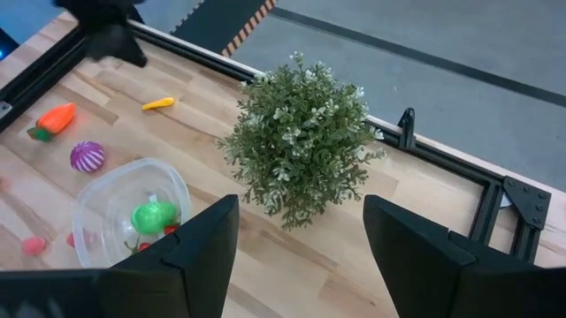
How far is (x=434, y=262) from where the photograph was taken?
0.068 metres

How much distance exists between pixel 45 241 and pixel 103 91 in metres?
0.311

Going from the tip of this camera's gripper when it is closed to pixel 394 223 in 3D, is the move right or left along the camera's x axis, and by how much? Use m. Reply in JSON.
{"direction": "right", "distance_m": 0.023}

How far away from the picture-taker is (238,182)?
487mm

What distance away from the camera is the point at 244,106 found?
35.8 centimetres

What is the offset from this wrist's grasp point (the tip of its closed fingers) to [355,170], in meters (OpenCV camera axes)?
(0.074, -0.004, 0.218)

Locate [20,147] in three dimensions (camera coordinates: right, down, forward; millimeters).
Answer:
(-510, -21, 559)

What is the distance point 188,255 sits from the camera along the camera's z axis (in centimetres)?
6.2

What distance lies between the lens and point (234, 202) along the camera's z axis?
99mm

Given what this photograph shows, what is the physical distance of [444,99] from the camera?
1.581m

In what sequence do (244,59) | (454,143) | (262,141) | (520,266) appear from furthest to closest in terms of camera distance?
(244,59), (454,143), (262,141), (520,266)

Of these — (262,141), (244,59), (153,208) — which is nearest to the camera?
(262,141)

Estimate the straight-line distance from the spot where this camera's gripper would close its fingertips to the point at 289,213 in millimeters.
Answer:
237

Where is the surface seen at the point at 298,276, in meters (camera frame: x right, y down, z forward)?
(0.025, 0.171, 0.416)

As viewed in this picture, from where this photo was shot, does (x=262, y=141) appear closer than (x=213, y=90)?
Yes

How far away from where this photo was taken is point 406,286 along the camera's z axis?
0.080 meters

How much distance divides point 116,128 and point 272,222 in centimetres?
36.3

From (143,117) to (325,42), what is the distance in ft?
5.054

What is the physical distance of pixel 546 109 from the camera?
1.493 meters

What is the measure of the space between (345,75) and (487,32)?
94.8 centimetres

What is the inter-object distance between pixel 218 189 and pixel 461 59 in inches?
70.92

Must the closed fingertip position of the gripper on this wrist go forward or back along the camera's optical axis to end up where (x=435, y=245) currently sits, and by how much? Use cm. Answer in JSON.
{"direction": "back", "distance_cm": 4.2}

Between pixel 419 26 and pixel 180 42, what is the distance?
1.749 metres

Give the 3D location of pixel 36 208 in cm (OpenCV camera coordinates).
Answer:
(-42.7, 8.7, 49.9)

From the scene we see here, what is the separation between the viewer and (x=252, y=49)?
1868mm

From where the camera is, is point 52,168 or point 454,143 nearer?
point 52,168
